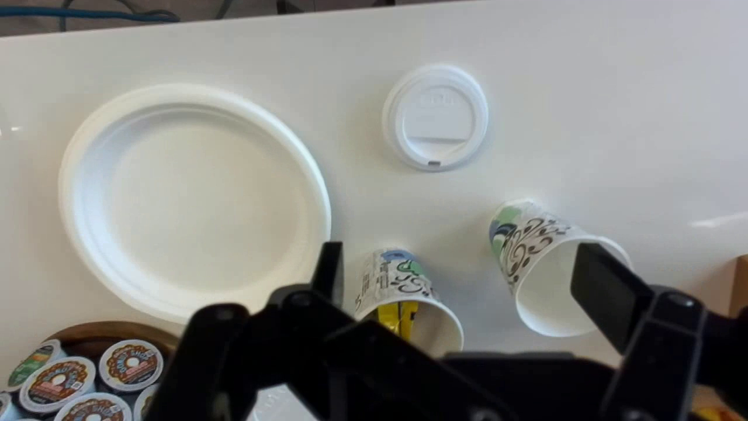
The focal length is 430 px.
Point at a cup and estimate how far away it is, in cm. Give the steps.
Position in the image: (536, 240)
Edge pixels: (523, 321), (571, 224)
Apparent size = √((571 − 523)² + (321 − 224)²) = 108 px
Physical size ≈ 8.3 cm
Depth = focal length × physical size ÷ apparent size = 430 × 8.3 ÷ 108 = 33.0 cm
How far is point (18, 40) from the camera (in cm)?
32.7
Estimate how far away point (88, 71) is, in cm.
33.8
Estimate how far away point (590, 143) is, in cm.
39.1
